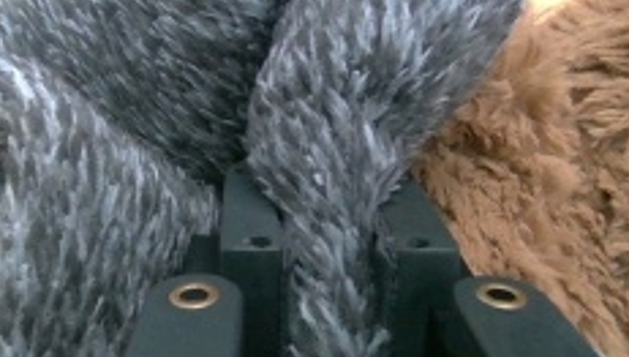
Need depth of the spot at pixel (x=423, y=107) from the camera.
9.7 centimeters
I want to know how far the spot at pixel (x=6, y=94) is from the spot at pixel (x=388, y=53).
6.7 centimeters
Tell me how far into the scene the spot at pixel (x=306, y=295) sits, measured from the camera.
8.4 centimeters
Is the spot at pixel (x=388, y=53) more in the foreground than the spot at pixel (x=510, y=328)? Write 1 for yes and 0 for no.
0
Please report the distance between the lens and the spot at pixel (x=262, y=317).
8.1 centimeters
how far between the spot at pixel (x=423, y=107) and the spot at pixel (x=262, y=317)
4.3 centimeters
